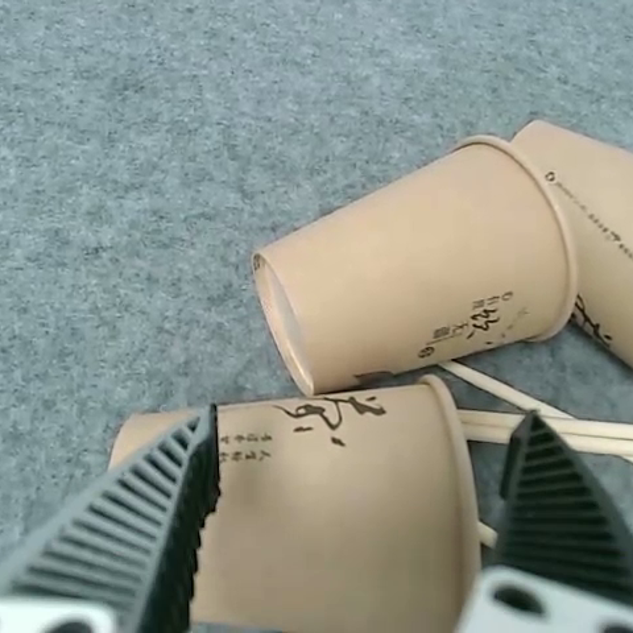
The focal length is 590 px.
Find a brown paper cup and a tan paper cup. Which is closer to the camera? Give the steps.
Brown paper cup: pixel (342, 526), depth ≈ 13.0 cm
Tan paper cup: pixel (447, 264), depth ≈ 17.1 cm
Compare the depths: 13.0 < 17.1
Closer to the camera: brown paper cup
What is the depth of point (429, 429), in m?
0.138
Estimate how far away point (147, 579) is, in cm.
8.1
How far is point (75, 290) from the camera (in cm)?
21.8
